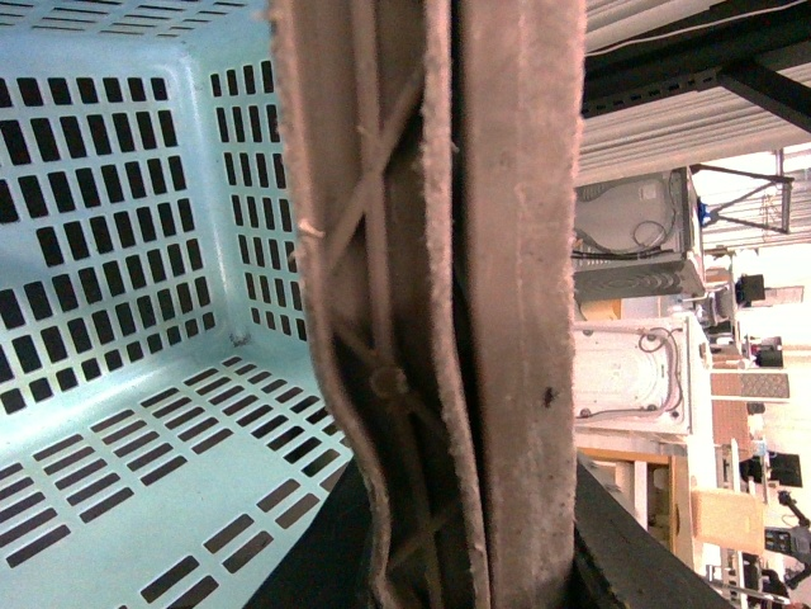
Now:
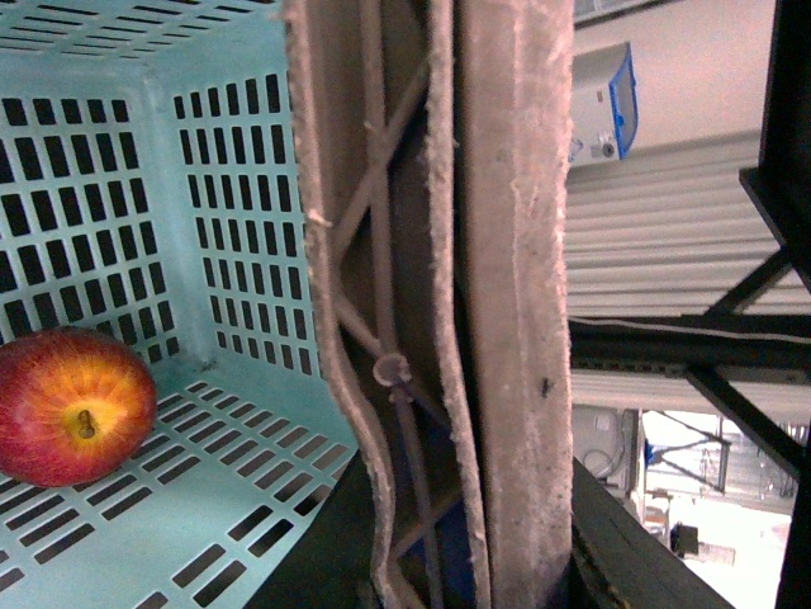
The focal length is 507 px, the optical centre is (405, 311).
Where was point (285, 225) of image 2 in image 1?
out of view
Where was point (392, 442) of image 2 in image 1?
moved
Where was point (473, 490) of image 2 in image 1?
moved
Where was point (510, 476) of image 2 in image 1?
moved
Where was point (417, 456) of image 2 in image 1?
moved
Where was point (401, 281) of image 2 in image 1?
moved
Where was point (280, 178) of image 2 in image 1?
out of view
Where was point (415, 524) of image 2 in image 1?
moved
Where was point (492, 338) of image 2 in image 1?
moved
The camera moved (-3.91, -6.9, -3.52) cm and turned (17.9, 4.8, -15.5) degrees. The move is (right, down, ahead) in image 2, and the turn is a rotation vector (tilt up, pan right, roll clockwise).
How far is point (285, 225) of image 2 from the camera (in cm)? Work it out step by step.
Same point in image 1: out of view, so can't triangulate
Depth by eye: about 29.9 cm
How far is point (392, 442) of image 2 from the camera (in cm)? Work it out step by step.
Same point in image 1: it moved, so can't triangulate
Depth by eye: about 7.2 cm
